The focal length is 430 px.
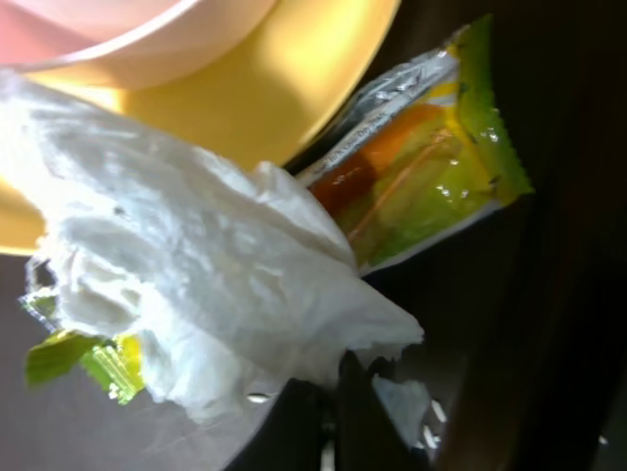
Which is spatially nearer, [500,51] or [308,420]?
[308,420]

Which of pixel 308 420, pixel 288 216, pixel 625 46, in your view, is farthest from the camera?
pixel 625 46

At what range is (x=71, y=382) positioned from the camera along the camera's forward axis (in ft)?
0.42

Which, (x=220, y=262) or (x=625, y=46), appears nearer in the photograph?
(x=220, y=262)

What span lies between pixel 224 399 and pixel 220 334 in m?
0.01

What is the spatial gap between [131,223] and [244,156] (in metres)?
0.04

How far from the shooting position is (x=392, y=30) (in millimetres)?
119

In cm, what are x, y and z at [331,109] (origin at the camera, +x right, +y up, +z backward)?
(0.4, 3.0, -10.1)

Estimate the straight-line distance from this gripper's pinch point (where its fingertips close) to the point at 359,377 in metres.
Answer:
0.02

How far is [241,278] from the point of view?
0.08 meters

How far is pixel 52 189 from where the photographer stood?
0.08 metres

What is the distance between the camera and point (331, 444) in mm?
72

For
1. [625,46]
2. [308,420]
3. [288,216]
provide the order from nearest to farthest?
[308,420], [288,216], [625,46]

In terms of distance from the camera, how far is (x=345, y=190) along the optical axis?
0.11m

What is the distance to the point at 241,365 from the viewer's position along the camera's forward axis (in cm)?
8.4

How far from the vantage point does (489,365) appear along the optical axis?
118 mm

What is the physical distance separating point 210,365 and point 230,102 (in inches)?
2.92

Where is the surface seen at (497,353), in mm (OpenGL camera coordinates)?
(52, -33, -118)

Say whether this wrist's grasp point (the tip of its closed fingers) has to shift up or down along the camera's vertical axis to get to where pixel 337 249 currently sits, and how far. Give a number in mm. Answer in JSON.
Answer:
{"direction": "up", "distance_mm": 31}

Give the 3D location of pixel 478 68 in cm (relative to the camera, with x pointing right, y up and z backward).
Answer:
(4.4, 4.4, -11.0)

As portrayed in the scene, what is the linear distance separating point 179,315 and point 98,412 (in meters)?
0.07

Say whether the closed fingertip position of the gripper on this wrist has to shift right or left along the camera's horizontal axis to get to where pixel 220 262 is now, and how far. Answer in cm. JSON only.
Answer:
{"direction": "left", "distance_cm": 2.0}

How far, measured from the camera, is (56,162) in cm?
7.3

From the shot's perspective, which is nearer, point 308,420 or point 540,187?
point 308,420

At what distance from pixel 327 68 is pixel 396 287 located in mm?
62

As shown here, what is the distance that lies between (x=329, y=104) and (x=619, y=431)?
11.9cm

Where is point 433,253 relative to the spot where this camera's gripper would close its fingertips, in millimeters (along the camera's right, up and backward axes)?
(32, 29, -24)
